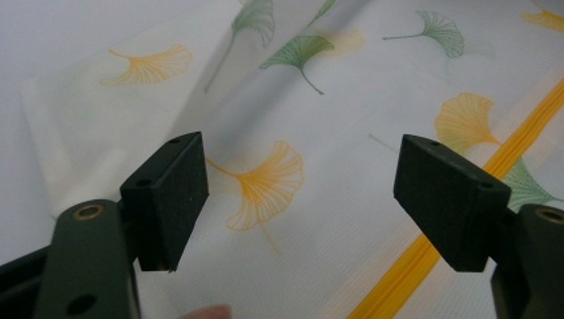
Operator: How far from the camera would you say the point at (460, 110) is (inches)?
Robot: 6.9in
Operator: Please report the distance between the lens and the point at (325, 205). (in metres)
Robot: 0.142m
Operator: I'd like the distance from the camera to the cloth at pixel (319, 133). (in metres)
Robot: 0.166m
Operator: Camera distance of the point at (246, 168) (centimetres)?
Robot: 15.5cm
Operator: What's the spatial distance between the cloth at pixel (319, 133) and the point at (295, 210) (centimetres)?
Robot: 4.9cm
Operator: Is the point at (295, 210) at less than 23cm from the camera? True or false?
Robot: true
